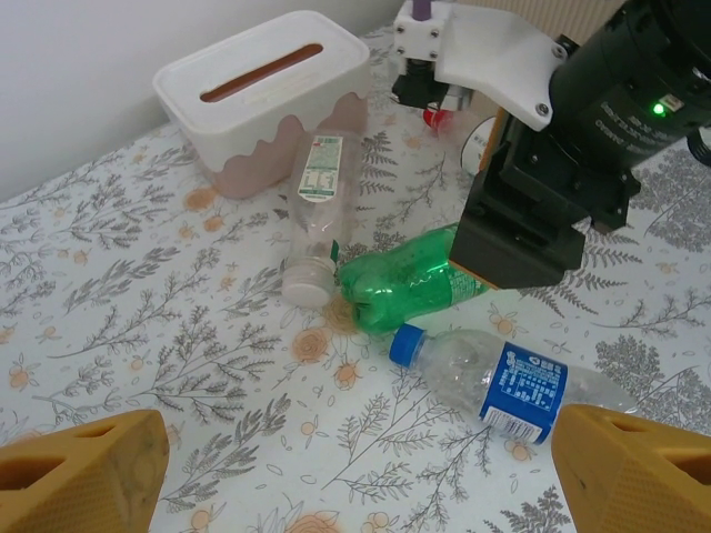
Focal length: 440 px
[request] Calculate the distance from the tissue box at column 290, row 77 to the blue label at column 524, row 396. (Unit: centimetres)
[reply] approx 33.0 centimeters
[request] Set the gripper width for the blue cap at column 408, row 339: how wide is it (centimetres)?
[reply] About 1.9 centimeters, judging by the image.
[request] The white cap at column 307, row 282 less wide than 1.8 centimeters?
[reply] no
